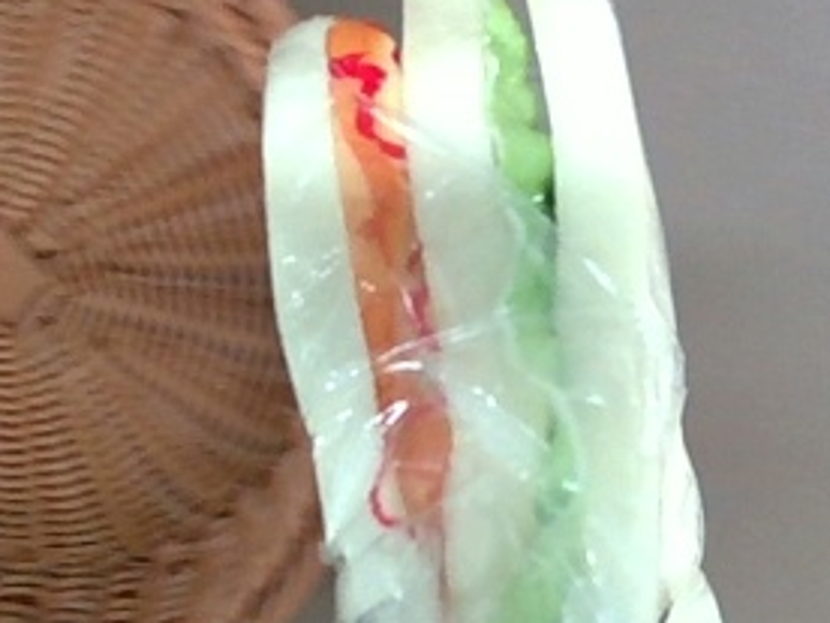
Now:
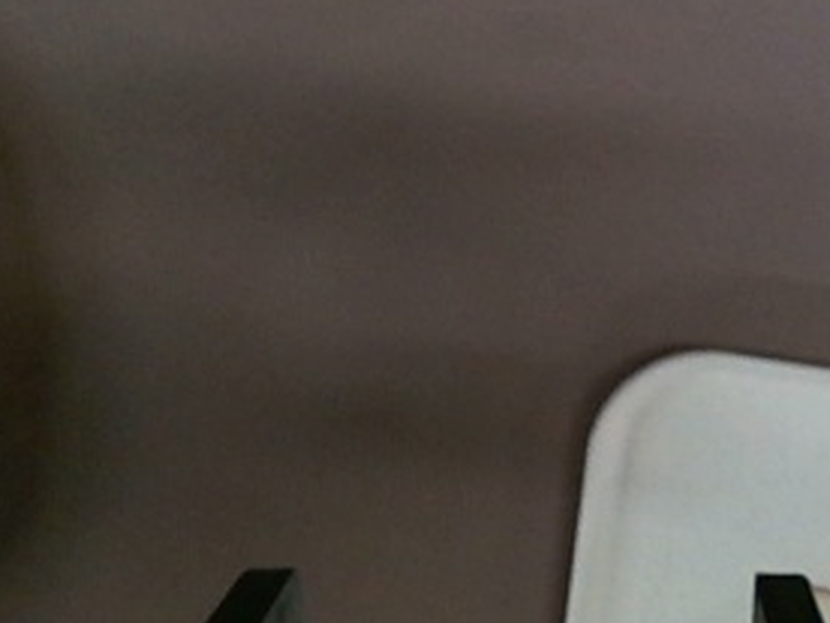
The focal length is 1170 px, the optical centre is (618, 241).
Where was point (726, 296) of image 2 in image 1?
out of view
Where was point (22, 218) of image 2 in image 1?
hidden
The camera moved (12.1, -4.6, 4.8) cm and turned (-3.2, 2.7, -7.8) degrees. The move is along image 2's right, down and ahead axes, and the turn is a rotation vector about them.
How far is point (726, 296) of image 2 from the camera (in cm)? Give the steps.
In image 1: out of view, so can't triangulate
Depth by eye ≈ 32.1 cm
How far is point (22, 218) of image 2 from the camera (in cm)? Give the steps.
In image 1: hidden, so can't triangulate
Depth by eye ≈ 33.5 cm
